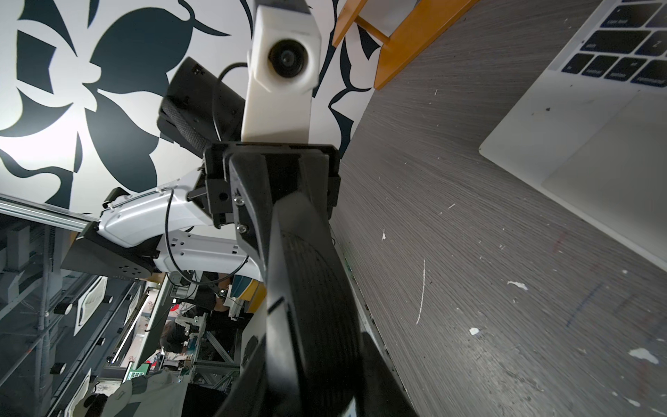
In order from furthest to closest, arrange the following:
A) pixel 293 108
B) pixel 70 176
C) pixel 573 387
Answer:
pixel 70 176 > pixel 573 387 > pixel 293 108

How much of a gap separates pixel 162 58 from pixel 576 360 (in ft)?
2.574

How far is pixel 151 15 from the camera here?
1.634 ft

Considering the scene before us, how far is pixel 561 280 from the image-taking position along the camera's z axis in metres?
0.192

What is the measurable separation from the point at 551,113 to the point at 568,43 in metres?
0.069

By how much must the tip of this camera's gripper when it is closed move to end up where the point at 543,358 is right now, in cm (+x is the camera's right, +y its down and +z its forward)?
(18.0, 6.1, 9.3)

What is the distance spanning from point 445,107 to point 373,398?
400 mm

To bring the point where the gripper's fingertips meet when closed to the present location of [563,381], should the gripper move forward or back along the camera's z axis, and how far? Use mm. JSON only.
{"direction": "forward", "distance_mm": 80}

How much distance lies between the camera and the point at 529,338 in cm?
19.9

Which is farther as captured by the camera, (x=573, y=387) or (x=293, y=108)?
(x=573, y=387)

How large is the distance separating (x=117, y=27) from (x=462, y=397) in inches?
32.49

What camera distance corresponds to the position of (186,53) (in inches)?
21.19

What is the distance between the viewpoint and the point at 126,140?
58.2 cm

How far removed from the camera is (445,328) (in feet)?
0.871

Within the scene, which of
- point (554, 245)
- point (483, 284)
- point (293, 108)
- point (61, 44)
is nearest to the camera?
point (293, 108)

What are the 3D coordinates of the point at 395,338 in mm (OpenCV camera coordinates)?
(103, 166, 324)

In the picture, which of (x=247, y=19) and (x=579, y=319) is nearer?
(x=579, y=319)

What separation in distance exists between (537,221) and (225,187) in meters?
0.275

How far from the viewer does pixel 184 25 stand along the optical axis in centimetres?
51.7

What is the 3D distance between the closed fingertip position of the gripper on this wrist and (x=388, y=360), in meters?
0.288

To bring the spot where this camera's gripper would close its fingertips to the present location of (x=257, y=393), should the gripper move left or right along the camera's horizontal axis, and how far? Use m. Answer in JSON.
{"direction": "left", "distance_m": 0.017}

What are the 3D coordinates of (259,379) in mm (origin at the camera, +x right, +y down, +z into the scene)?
(-16, 42, 62)

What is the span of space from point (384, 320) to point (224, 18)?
665mm

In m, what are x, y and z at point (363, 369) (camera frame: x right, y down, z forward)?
(0.013, 0.047, 0.073)

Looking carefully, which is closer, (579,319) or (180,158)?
(579,319)

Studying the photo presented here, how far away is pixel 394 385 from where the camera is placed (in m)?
0.064

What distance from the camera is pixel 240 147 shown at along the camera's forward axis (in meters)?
0.154
